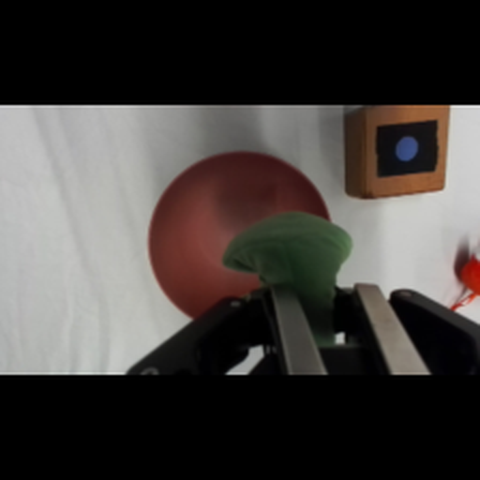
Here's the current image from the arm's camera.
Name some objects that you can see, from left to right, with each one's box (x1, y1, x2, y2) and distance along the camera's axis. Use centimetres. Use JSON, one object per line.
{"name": "red object", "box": [150, 152, 330, 317], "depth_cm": 28.7}
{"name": "brown wooden box", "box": [345, 105, 450, 199], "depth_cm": 26.1}

